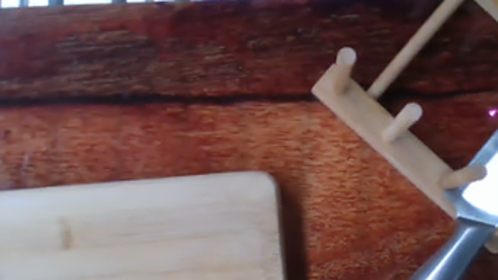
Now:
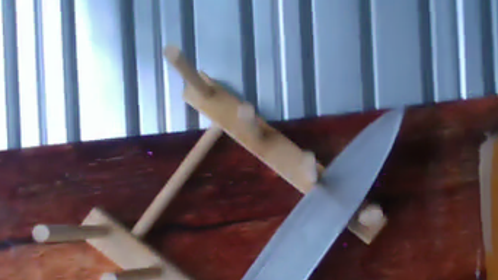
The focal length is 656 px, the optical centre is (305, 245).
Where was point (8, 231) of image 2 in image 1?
[234, 85]
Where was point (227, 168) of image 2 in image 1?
[467, 34]
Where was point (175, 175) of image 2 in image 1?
[417, 35]
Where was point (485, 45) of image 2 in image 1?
out of view
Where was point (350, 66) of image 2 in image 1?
out of view
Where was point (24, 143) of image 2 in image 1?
out of view
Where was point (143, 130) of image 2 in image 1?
out of view
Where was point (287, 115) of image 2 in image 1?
out of view
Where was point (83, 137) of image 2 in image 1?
out of view
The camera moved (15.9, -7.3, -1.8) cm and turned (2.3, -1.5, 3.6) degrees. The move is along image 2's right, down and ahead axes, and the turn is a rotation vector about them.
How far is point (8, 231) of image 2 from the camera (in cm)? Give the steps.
Match in image 1: (234, 85)
Lens distortion: small
Corrected for the turn = (234, 85) rotated by (-2.3, 1.5, -3.6) degrees = (243, 117)
Disparity in x = 243 - 8 = 235 px
Pixels from centre = 243 - 305 = -62 px
Depth = (focal length × move right - pixels from centre × move ahead) / disparity = (656 × 15.9 - (-62) × (-1.8)) / 235 = (10430.4 - 111.6) / 235 = 10318.8 / 235 = 43.9 cm
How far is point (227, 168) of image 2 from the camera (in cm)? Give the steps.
Match in image 1: (467, 34)
Lens distortion: small
Corrected for the turn = (467, 34) rotated by (-2.3, 1.5, -3.6) degrees = (471, 51)
Disparity in x = 471 - 227 = 244 px
Pixels from centre = 471 - 305 = 166 px
Depth = (focal length × move right - pixels from centre × move ahead) / disparity = (656 × 15.9 - 166 × (-1.8)) / 244 = (10430.4 - (-298.8)) / 244 = 10729.2 / 244 = 44.0 cm
